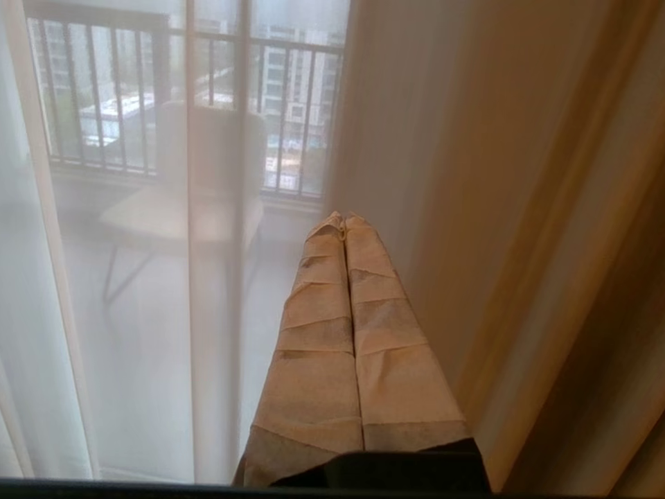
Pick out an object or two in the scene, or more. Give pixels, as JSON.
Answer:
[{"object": "balcony railing", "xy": [89, 104]}, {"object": "thick drape", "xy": [553, 207]}, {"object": "pale chair", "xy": [185, 200]}]

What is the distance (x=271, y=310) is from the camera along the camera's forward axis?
2.206 ft

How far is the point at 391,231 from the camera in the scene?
1.974 feet

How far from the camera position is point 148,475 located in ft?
3.016

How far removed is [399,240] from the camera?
1.986 ft
